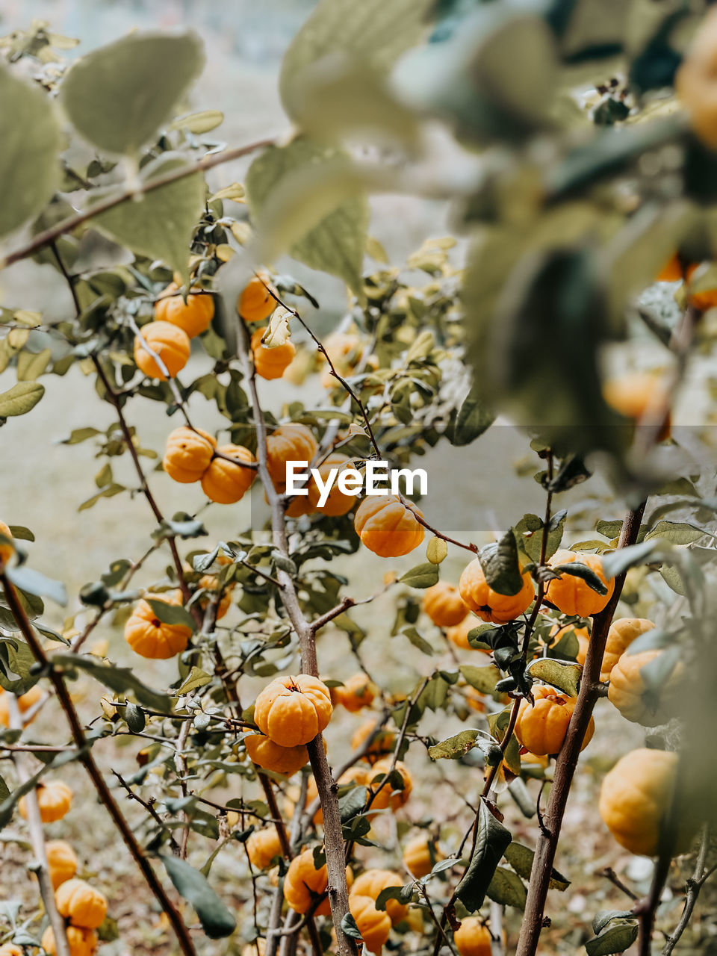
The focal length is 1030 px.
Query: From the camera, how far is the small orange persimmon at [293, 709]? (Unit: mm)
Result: ~604 mm
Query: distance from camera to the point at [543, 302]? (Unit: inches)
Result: ~13.0 in
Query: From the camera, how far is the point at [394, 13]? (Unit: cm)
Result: ~39.8 cm
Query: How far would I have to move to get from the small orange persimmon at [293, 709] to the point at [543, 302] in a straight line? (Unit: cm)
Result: ~34.8 cm
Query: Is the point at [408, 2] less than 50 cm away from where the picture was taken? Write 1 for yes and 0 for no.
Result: 1
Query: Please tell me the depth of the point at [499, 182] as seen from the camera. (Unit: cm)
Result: ~33.9 cm
